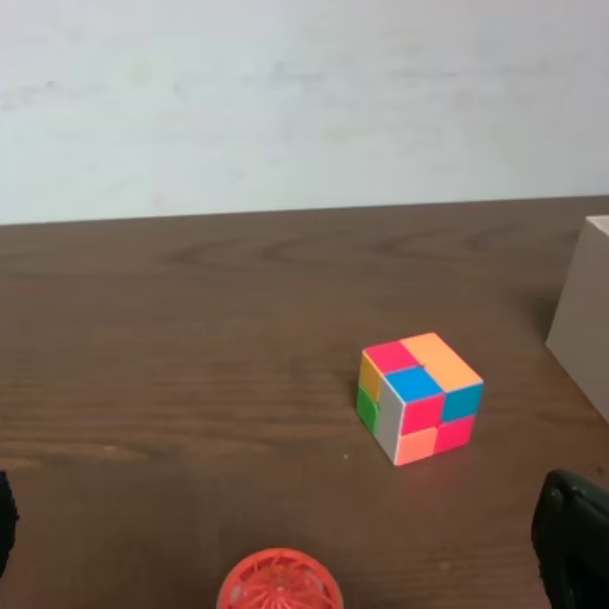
quick one: does the orange round toy move right or left to get to the multicoloured cube near x=420, y=388?

Right

Which way does the orange round toy have to go in the picture to reach the multicoloured cube near x=420, y=388? Up or down?

Up

Picture the gripper moving 3.5 centimetres forward the way it points: would its fingertips end up past the orange round toy?

No

Picture the gripper moving 28 centimetres forward the way it points: would its fingertips end up past the multicoloured cube near x=420, y=388?

Yes

